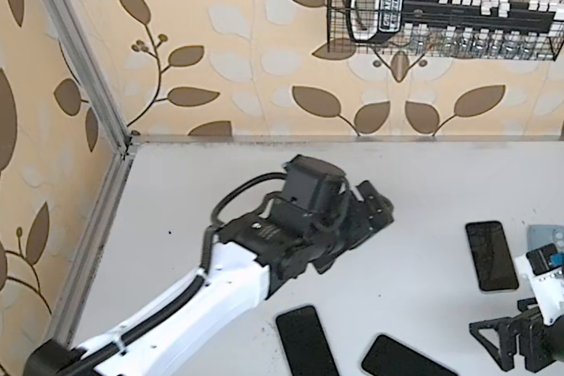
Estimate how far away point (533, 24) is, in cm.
84.5
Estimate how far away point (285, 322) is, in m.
0.955
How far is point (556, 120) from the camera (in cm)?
122.0
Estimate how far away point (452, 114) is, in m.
1.218
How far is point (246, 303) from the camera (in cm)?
56.0
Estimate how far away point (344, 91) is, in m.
1.168
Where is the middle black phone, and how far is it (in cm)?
(392, 360), 92.3 cm
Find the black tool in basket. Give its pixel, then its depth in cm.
(379, 10), 85.3 cm
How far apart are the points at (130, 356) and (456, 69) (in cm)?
85.0
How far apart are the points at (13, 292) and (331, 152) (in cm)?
62.0
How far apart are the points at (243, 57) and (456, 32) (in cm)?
43.2
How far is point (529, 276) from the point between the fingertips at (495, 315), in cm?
11.0
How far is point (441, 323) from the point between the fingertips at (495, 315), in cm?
14.4
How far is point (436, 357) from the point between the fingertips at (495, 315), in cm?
16.5
